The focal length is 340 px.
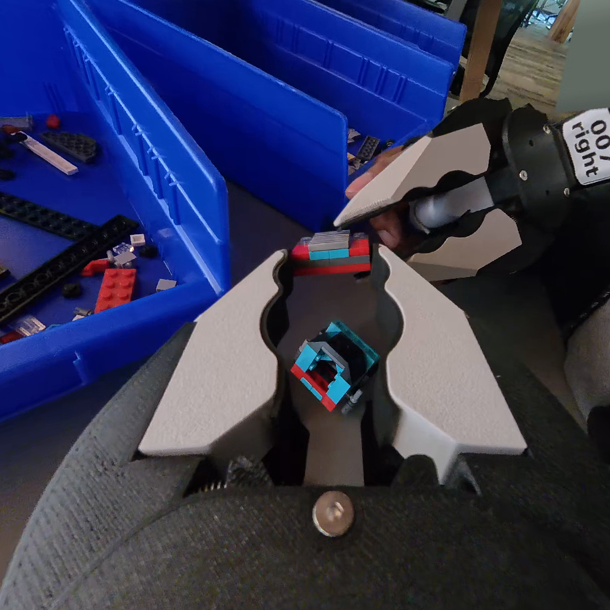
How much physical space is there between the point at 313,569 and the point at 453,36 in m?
0.625

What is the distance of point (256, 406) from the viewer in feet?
0.238

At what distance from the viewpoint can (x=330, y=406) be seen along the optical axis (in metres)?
0.182

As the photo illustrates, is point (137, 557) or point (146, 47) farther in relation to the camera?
point (146, 47)

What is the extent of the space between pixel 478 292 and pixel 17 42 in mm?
411

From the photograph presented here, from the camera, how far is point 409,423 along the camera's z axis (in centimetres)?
6.8

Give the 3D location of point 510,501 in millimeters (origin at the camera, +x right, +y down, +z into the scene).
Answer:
(34, 32, 54)

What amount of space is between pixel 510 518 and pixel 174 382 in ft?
0.225

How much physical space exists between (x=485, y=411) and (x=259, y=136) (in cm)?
23.6

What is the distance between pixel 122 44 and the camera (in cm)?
26.4

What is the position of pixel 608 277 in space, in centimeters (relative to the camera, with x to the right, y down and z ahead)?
(23.0, -2.1, 23.3)

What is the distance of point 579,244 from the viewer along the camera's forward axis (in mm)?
253

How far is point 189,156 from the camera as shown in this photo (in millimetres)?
144

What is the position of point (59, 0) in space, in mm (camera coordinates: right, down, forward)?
(-168, -211, 237)

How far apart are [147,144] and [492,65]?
2080mm

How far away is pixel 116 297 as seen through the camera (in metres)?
0.200

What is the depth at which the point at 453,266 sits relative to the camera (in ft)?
0.507

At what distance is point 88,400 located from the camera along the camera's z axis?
0.583ft

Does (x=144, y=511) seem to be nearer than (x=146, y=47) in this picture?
Yes

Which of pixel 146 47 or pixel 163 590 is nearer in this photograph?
pixel 163 590

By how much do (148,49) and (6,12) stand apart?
103 millimetres
